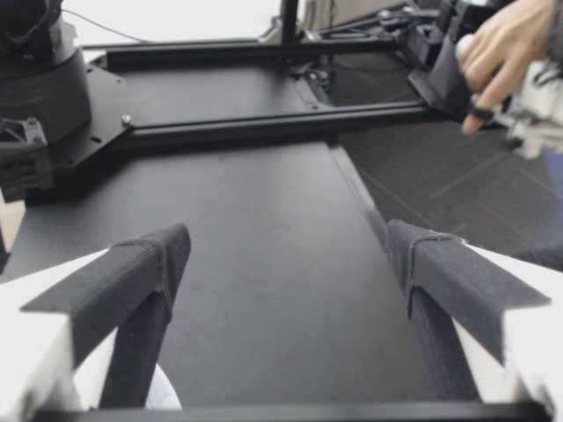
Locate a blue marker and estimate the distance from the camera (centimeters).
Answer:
not found
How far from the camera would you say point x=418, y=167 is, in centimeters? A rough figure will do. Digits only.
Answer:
174
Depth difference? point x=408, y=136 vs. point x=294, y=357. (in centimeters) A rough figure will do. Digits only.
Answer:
143
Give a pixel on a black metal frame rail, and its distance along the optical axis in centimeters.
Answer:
x=263, y=122, 60 cm
